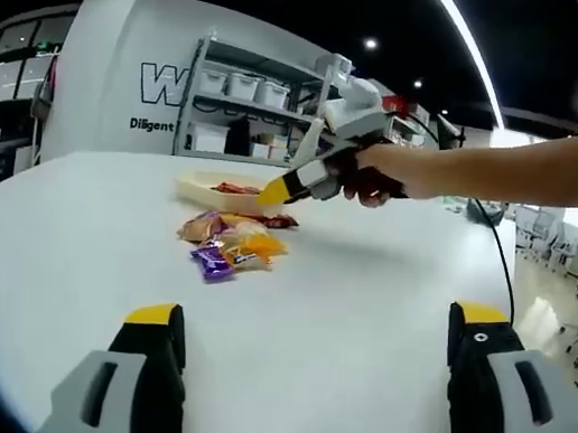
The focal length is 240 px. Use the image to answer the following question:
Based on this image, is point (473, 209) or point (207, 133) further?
point (207, 133)

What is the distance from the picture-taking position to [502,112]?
296.6cm

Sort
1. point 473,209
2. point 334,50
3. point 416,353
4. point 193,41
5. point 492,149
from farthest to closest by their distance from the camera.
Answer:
1. point 334,50
2. point 193,41
3. point 473,209
4. point 492,149
5. point 416,353

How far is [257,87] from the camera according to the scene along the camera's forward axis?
2284mm

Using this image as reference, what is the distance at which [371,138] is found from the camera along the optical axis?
25.0cm

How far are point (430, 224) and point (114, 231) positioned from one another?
65.9 centimetres

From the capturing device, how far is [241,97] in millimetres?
2194

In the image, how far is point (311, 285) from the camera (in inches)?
7.98

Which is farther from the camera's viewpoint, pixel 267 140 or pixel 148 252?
pixel 267 140

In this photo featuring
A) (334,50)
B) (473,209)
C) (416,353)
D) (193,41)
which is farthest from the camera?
(334,50)

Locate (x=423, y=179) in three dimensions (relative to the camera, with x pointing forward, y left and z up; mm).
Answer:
(227, -147, 40)

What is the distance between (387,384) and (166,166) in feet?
2.572

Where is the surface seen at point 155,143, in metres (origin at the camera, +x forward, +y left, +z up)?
(2.327, 1.566, 0.802)

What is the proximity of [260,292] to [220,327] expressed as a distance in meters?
0.052

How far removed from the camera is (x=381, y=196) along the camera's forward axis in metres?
0.276

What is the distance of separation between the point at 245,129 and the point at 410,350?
2847 mm

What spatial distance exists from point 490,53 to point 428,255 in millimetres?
3844

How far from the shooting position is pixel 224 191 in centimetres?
38.8

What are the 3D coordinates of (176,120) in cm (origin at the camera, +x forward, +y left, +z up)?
(235.9, 133.2, 107.8)

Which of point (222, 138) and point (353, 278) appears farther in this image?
point (222, 138)

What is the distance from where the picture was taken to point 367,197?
0.916 ft

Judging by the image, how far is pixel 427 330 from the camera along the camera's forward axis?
14.8cm

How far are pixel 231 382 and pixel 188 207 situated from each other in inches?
11.71
